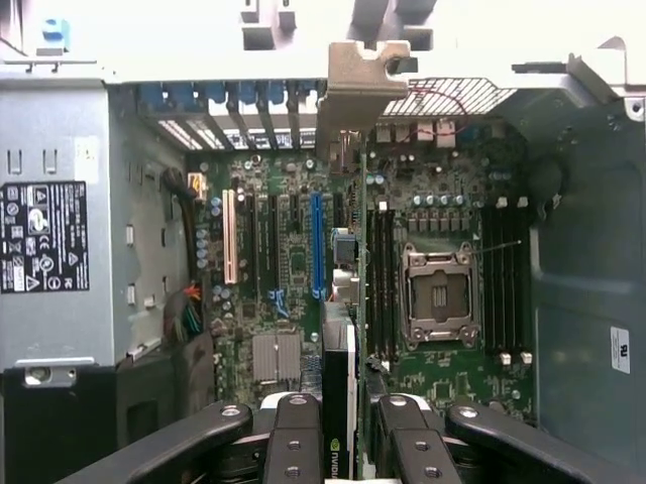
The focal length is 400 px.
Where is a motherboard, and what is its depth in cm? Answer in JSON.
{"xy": [445, 281], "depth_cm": 38.2}
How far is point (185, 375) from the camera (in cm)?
28.1
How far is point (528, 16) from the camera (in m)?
0.411
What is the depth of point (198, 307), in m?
0.351
